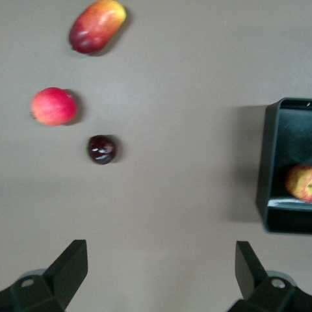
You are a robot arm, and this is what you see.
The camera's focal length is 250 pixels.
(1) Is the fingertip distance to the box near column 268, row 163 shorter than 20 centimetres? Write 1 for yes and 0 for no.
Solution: 0
